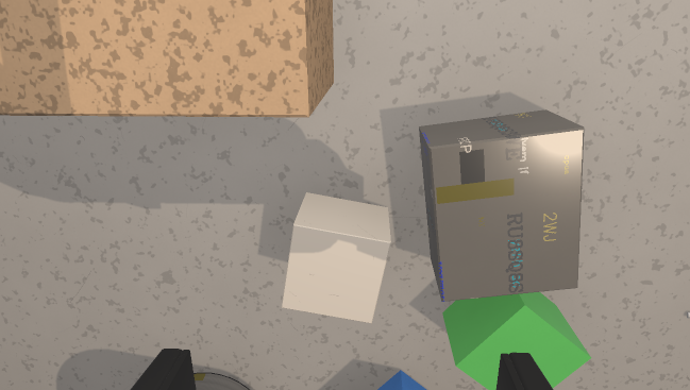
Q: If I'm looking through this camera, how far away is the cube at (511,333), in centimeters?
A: About 20.6 centimeters.
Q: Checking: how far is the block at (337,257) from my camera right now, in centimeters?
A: The camera is 20.0 centimeters from the block at (337,257).
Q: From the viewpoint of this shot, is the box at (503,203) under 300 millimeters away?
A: yep
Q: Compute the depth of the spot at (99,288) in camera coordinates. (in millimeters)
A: 262 millimeters, roughly.
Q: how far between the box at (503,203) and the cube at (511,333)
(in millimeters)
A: ~64 millimeters
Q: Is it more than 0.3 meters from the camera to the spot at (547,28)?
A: nope
